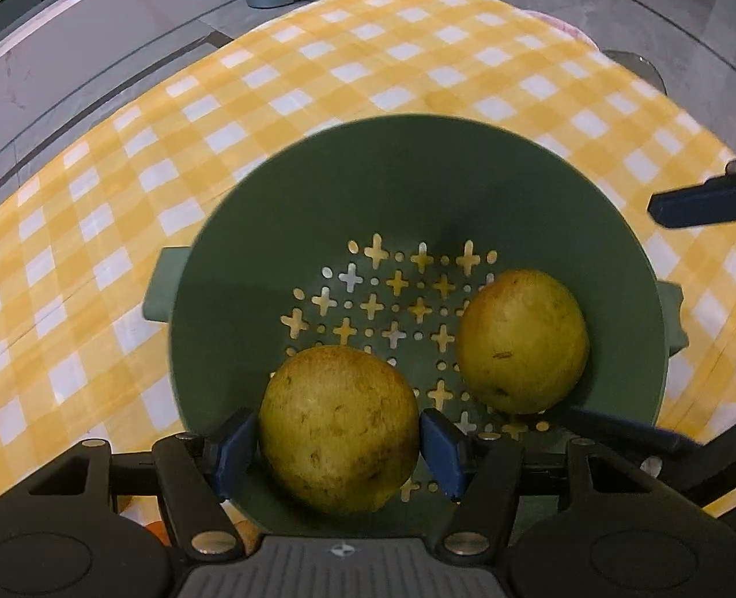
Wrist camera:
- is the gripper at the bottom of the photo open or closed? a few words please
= partly open, around a fruit
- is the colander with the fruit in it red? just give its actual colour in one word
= green
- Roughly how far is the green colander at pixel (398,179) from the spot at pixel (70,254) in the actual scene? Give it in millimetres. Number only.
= 251
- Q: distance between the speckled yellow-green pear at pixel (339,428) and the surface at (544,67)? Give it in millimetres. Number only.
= 380
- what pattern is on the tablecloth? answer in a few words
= yellow and white checks
